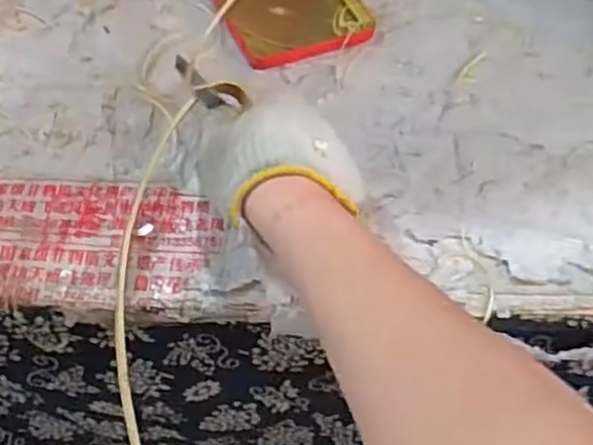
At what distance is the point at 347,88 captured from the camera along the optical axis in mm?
561

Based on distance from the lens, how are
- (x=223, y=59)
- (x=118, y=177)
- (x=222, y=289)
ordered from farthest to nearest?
(x=223, y=59)
(x=118, y=177)
(x=222, y=289)

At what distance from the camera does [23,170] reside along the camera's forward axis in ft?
1.605

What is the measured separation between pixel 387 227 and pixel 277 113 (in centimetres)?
10.7

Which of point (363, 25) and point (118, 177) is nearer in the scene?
point (118, 177)

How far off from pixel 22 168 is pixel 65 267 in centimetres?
9.7

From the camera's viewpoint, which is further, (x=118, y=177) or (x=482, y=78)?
(x=482, y=78)

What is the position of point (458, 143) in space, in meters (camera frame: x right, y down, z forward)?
(0.111, -0.054, 0.526)

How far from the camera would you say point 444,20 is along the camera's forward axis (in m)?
0.623

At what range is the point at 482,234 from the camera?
468 millimetres

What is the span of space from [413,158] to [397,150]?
0.045ft

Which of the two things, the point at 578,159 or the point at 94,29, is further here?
the point at 94,29

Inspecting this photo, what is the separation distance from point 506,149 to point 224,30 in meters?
0.239

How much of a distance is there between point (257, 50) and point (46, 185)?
20.7 centimetres

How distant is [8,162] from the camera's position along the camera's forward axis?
1.612 ft

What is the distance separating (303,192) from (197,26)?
300 millimetres

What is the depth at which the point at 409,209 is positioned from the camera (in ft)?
1.587

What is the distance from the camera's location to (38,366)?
0.480 meters

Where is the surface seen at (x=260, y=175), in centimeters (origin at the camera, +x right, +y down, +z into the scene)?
(-2.0, -2.4, 37.0)

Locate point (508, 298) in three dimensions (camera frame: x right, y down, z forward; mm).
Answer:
(126, 47, 444)

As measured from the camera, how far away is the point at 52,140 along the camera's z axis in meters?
0.510

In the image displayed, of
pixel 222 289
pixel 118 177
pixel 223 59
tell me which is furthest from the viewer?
pixel 223 59

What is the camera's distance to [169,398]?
518 mm
